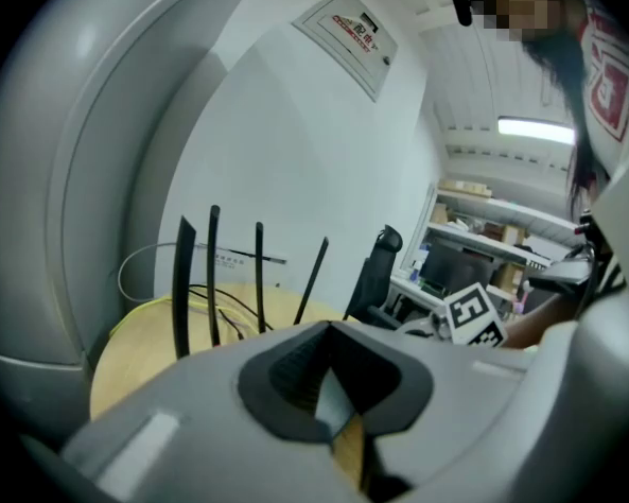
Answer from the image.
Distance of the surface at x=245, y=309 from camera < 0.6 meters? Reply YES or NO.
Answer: YES.
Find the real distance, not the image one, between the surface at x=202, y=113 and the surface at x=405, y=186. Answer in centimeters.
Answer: Around 151 centimeters, point to point.
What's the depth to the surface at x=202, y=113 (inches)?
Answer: 10 inches from the camera.
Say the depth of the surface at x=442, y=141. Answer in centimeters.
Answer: Depth: 151 centimeters.
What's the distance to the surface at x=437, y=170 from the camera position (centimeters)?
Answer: The camera is 160 centimeters from the surface at x=437, y=170.
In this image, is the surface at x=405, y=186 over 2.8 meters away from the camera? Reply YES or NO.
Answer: NO.
